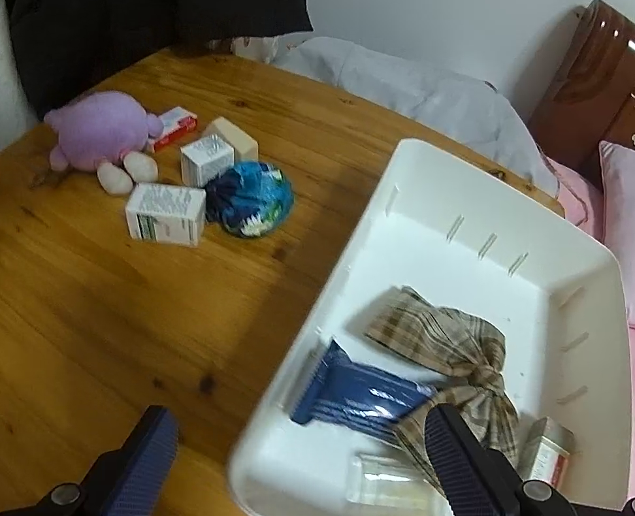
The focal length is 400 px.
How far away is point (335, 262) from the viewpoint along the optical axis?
1.110 ft

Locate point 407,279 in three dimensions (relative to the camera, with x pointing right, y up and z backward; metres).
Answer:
(0.077, -0.017, -0.339)

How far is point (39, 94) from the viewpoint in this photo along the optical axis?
1.460 feet

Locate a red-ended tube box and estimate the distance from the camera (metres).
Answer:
(549, 450), 0.230 metres

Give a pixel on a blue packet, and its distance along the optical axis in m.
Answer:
[362,391], 0.236 m

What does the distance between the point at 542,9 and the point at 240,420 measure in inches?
36.20

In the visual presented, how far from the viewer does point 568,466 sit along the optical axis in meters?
0.228

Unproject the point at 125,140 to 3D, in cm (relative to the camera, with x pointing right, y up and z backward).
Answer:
(-18.3, 11.7, -34.8)

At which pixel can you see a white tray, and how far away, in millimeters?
[428, 169], 340 millimeters

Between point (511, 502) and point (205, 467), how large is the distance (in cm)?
20.9

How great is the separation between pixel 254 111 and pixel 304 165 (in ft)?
0.387

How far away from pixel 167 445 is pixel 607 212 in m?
0.774

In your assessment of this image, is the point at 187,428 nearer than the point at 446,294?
Yes

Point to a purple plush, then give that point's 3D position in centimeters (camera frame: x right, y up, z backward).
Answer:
(101,130), at (-20.3, 12.7, -33.2)

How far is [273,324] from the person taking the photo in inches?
11.53

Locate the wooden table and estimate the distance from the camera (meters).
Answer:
[36, 287], 0.275 meters

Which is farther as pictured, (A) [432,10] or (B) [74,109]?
(A) [432,10]

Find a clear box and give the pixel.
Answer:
(395,489)

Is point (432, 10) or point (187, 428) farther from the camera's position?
point (432, 10)

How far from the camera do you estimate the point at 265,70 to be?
541 mm

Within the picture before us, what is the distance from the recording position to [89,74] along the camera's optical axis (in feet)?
1.626

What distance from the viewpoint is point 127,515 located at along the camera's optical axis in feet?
0.211

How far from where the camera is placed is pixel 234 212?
1.063 ft
